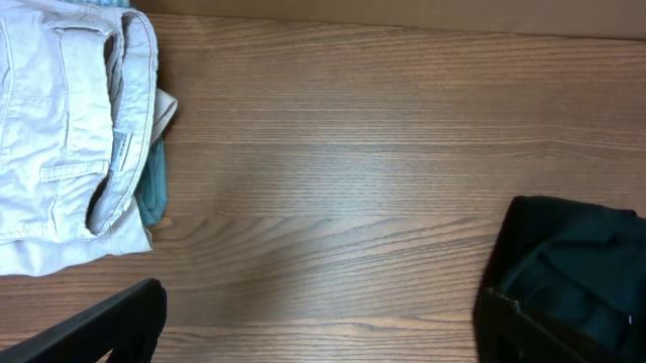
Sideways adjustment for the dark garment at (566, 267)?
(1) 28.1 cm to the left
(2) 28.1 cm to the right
(2)

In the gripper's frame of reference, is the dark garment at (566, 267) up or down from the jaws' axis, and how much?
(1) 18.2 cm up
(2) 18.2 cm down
(2)

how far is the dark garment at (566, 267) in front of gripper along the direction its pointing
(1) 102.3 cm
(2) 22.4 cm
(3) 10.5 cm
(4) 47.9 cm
(2)

